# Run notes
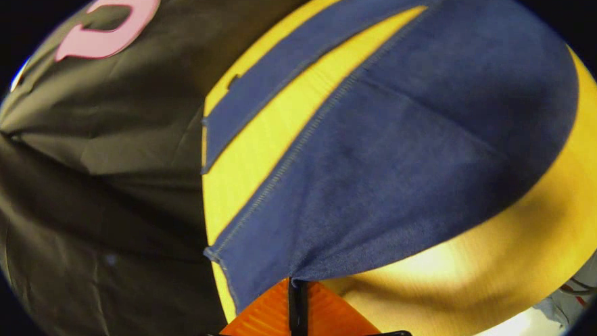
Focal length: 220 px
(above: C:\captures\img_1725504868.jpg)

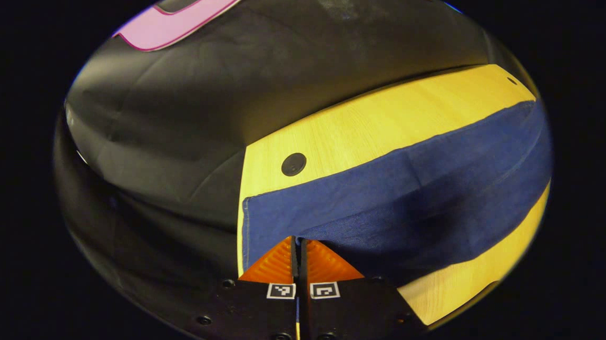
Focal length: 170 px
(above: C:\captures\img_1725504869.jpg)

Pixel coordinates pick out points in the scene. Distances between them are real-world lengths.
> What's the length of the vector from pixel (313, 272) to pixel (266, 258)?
33 millimeters
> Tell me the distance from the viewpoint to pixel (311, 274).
77 millimeters
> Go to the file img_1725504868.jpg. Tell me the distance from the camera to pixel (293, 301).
91 millimeters
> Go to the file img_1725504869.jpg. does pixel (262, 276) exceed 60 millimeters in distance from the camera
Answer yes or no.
Yes
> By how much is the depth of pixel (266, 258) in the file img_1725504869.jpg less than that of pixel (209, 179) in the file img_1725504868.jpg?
293 millimeters
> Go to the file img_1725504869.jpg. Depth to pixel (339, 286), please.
59 millimeters
